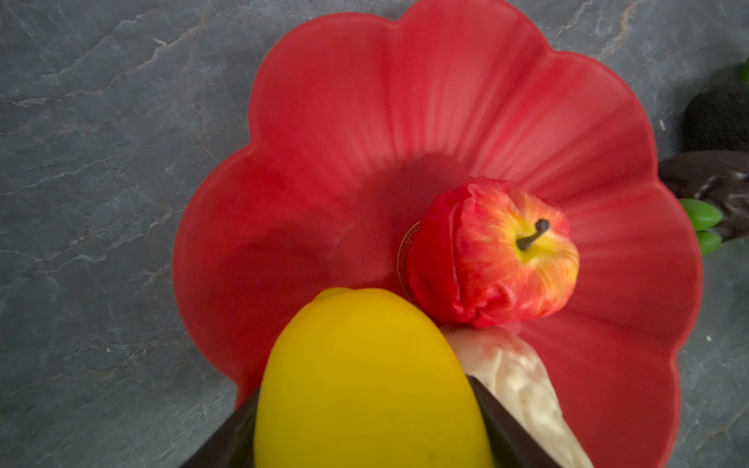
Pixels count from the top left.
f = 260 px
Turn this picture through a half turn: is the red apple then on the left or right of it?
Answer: Left.
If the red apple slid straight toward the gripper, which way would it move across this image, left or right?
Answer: Left.
